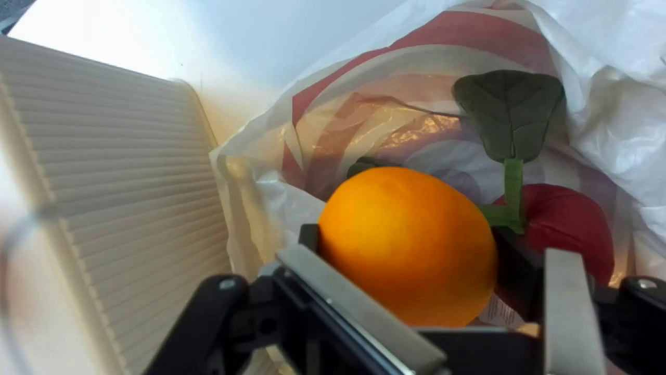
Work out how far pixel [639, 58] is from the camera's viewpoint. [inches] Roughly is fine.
7 inches
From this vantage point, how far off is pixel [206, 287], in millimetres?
106 millimetres
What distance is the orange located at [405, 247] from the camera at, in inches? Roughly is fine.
5 inches
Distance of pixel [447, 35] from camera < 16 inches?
yes
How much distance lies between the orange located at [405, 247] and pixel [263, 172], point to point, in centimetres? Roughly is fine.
13 centimetres
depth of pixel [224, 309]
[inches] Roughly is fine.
4 inches
